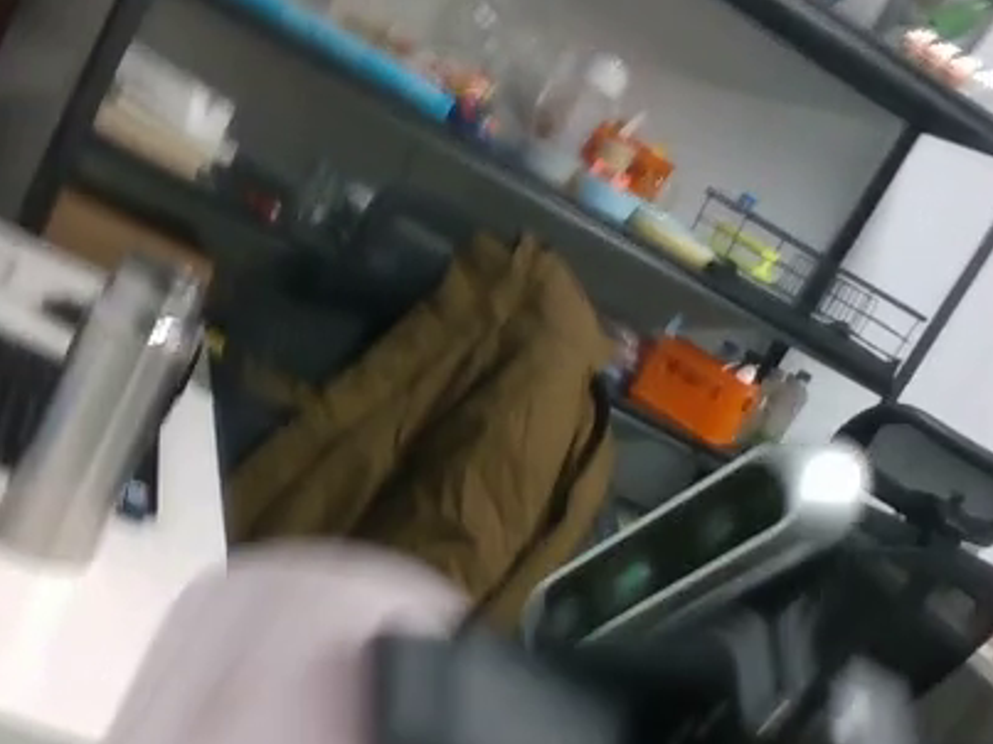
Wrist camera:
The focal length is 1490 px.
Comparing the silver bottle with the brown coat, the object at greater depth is the brown coat.
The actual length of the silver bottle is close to 25 cm.
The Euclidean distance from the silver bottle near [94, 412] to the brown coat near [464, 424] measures 73 cm.
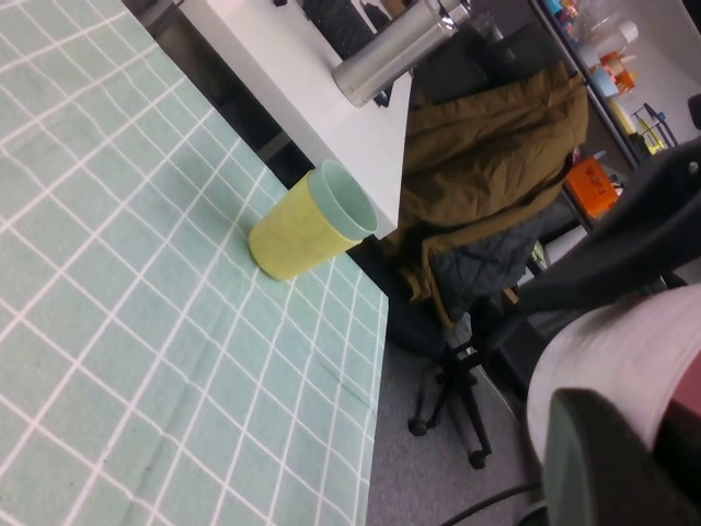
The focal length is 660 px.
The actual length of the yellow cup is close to 12 cm.
